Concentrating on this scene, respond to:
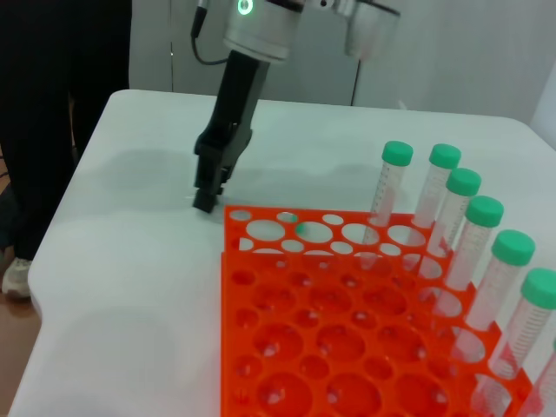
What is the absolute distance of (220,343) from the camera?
364 millimetres

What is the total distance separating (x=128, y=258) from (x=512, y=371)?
290 mm

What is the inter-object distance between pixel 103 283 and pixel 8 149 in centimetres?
96.8

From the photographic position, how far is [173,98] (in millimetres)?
705

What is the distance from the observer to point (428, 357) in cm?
31.1

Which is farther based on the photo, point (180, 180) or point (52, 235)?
point (180, 180)

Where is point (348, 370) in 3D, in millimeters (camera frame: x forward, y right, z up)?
(291, 36, -88)

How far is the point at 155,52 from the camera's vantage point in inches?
71.32

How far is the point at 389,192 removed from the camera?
39.5cm

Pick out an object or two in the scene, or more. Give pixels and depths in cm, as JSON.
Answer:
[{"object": "rack", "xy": [227, 265], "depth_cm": 35.5}]

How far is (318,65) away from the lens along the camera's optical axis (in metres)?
1.755

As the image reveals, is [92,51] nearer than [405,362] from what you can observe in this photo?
No

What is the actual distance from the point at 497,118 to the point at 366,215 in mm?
466

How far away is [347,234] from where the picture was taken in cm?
43.3

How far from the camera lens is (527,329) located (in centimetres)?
27.8

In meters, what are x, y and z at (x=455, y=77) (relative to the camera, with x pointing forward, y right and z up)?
(1.078, 0.350, 0.271)

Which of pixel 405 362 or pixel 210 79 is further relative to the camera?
pixel 210 79

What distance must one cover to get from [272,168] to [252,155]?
0.035 m
